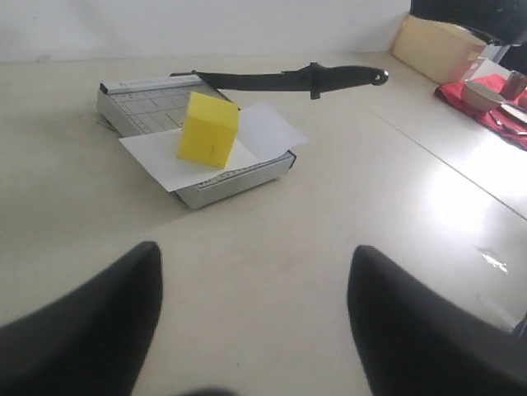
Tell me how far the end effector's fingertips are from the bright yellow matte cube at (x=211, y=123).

Distance from the claw tips to the bright yellow matte cube at (x=211, y=123) is estimated at 344 mm.

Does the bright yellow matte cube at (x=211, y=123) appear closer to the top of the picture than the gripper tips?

Yes.

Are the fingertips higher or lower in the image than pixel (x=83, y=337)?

In the image, the fingertips appear higher than pixel (x=83, y=337).

